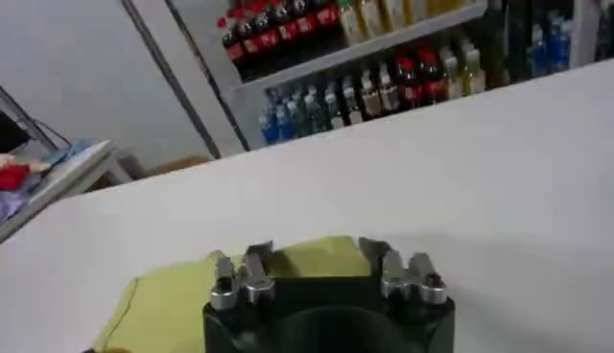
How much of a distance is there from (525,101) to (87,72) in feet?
7.925

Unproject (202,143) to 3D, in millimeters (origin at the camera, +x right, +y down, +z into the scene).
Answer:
(-745, -270, 2193)

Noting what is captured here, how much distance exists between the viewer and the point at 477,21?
3.526 ft

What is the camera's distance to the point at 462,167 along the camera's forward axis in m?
0.315

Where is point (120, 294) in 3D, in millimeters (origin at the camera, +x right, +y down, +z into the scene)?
(-215, 126, 355)

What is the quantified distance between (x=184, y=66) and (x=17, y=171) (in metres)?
1.207

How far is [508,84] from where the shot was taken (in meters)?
0.992

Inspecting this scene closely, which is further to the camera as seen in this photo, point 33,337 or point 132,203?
point 132,203

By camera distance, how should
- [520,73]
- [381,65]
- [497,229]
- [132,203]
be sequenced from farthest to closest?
1. [381,65]
2. [520,73]
3. [132,203]
4. [497,229]

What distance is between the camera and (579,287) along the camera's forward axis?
7.54 inches

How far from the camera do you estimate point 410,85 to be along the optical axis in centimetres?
111.9

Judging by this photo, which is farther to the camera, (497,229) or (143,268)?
(143,268)

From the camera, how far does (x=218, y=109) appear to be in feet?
6.564

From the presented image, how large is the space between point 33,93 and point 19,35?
398 millimetres

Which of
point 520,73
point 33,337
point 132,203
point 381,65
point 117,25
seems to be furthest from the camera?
point 117,25

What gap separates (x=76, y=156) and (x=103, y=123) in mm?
1410

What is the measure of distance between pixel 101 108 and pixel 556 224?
257.5 centimetres

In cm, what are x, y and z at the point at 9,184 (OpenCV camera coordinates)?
(-79.5, 0.6, 83.0)

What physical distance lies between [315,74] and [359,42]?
0.989 feet

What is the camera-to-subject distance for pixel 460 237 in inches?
9.89

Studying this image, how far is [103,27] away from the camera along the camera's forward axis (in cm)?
181.0

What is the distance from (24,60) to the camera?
2035 millimetres

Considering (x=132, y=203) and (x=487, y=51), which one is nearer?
(x=132, y=203)
